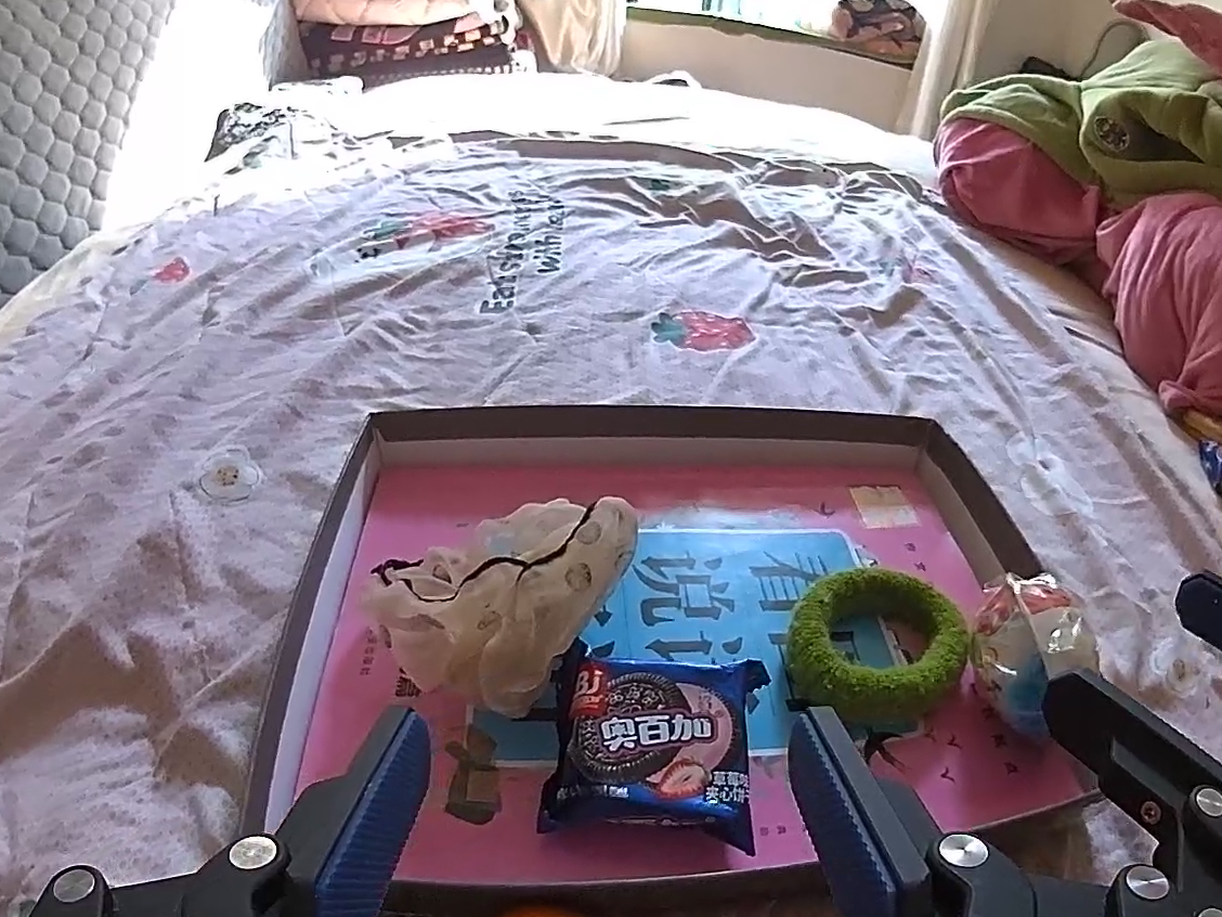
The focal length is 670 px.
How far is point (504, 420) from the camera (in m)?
0.33
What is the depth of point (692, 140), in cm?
90.8
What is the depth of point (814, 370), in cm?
43.2
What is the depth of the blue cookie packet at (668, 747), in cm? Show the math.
Physical size: about 5.9 cm
Endpoints: (557, 735), (748, 757)
Apparent size = sqrt((748 - 557)^2 + (757 - 735)^2) = 192 px
Distance = focal length * physical size / apparent size = 670 * 5.9 / 192 = 20.6 cm
